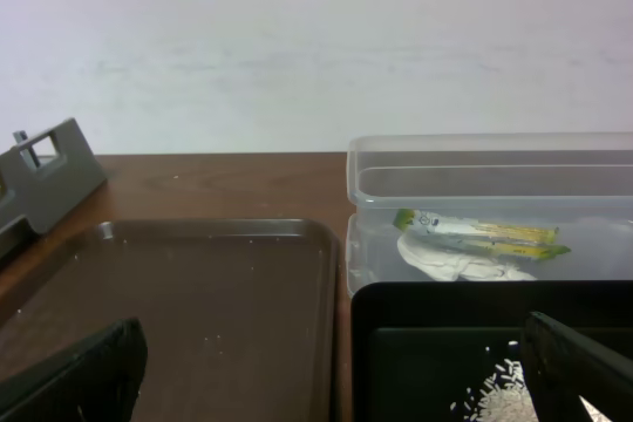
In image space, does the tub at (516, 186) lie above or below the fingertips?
above
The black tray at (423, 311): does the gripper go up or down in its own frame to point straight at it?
down
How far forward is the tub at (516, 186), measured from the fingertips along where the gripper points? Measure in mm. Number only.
288
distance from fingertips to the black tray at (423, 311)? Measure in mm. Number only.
223
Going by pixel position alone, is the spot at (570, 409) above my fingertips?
no
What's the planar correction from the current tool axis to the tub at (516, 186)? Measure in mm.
192 right; 67 down
